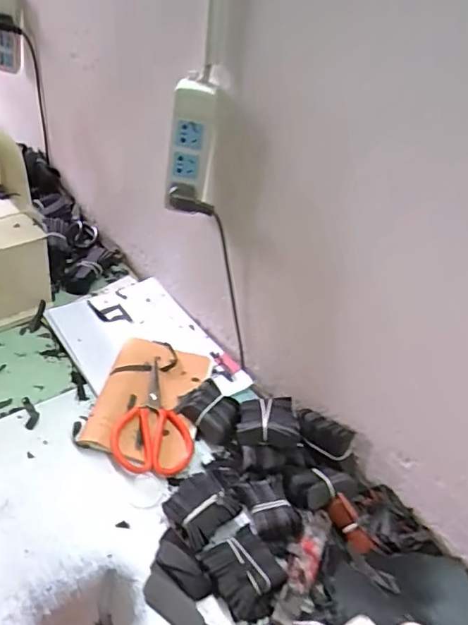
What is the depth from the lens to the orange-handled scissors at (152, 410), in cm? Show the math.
Opposite edges: (157, 357), (157, 474)
Physical span parallel to the image plane: about 16.1 cm
Span in pixels = 474 - 357 = 117 px
Focal length: about 510 px
Distance = focal length * physical span / span in pixels = 510 * 16.1 / 117 = 70.2 cm
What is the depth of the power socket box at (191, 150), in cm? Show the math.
Opposite edges: (187, 76), (173, 208)
Physical span parallel to the image plane: about 17.1 cm
Span in pixels = sqrt((187 - 173)^2 + (208 - 76)^2) = 133 px
Distance = focal length * physical span / span in pixels = 510 * 17.1 / 133 = 65.6 cm
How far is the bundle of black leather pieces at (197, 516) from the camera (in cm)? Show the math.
Opposite edges: (175, 531), (235, 475)
Physical span parallel to the image plane: about 9.7 cm
Span in pixels = sqrt((235 - 175)^2 + (531 - 475)^2) = 82 px
Distance = focal length * physical span / span in pixels = 510 * 9.7 / 82 = 60.3 cm
